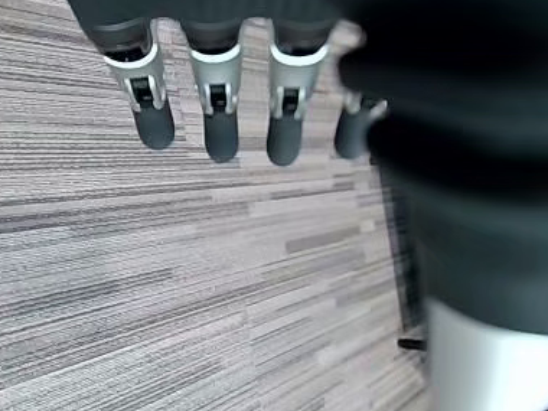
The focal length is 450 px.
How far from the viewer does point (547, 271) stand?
0.052m

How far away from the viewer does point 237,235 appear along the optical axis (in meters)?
0.926

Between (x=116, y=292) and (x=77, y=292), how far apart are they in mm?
60

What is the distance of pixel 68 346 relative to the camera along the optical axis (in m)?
0.670

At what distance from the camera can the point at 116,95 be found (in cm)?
77.3

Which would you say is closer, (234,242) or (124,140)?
(124,140)

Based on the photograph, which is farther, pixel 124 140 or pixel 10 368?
pixel 124 140

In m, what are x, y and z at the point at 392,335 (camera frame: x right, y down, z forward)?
(0.352, 0.384, 1.305)

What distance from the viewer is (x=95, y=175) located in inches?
28.85

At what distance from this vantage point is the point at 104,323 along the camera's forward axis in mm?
712

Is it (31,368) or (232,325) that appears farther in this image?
(232,325)

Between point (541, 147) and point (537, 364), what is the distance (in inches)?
2.94

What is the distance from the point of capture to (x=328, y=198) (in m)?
1.156

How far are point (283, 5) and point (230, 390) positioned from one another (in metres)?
0.876

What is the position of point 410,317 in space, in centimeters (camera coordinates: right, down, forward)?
(42.8, 35.3, 138.8)

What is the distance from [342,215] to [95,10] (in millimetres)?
1124

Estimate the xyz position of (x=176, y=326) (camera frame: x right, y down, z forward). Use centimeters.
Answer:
(-17.0, 21.6, 80.0)

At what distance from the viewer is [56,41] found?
2.352ft

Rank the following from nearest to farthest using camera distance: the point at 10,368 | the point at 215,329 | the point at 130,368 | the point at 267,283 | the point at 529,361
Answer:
1. the point at 529,361
2. the point at 10,368
3. the point at 130,368
4. the point at 215,329
5. the point at 267,283

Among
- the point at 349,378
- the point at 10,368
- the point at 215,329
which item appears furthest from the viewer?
the point at 349,378

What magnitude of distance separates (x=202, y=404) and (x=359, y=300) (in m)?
0.544

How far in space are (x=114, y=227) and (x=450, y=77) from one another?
74.7 cm

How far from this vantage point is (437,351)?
0.387 ft
